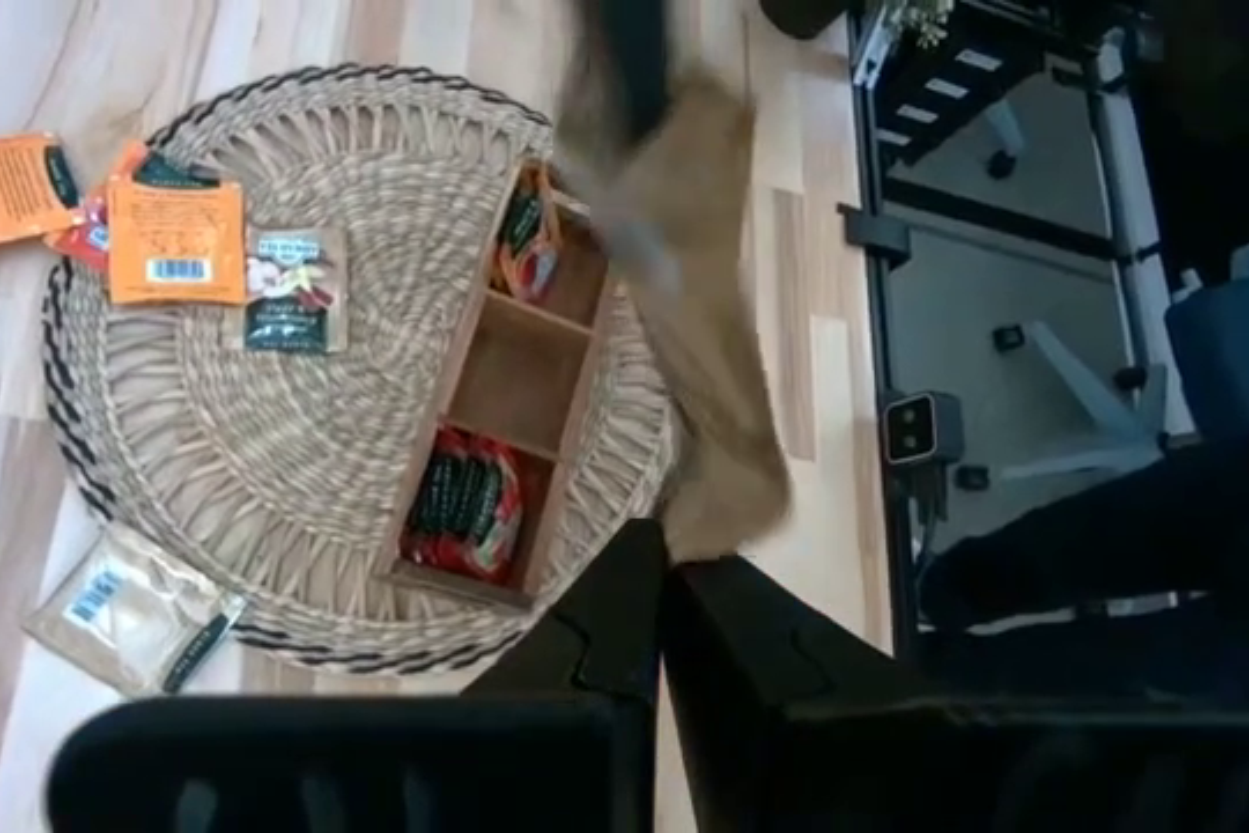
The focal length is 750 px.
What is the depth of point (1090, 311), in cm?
193.5
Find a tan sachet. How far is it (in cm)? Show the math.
Position in the image: (135, 621)
Edge pixels: (71, 576), (202, 659)
Apparent size = √((202 - 71)² + (659 - 576)²) = 155 px
Actual size ≈ 7.3 cm
Distance from the camera = focal length × actual size / apparent size = 750 × 7.3 / 155 = 35.3 cm
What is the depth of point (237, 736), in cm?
3.5
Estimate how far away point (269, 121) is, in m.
0.450
